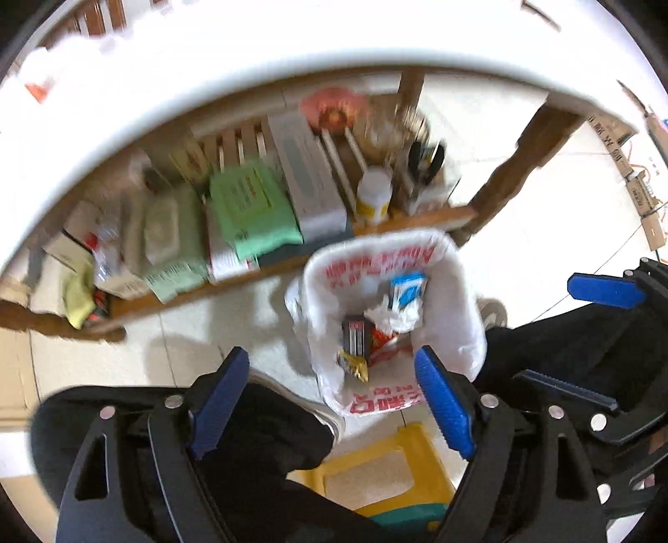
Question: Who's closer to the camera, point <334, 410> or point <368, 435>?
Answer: point <334, 410>

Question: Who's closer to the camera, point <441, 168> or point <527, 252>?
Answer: point <441, 168>

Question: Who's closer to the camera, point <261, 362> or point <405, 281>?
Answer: point <405, 281>

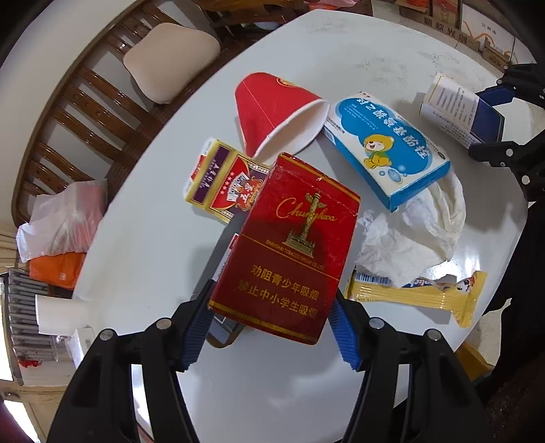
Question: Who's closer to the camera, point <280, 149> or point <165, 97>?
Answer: point <280, 149>

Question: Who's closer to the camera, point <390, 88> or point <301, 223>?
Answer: point <301, 223>

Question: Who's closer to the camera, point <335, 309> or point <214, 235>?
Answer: point <335, 309>

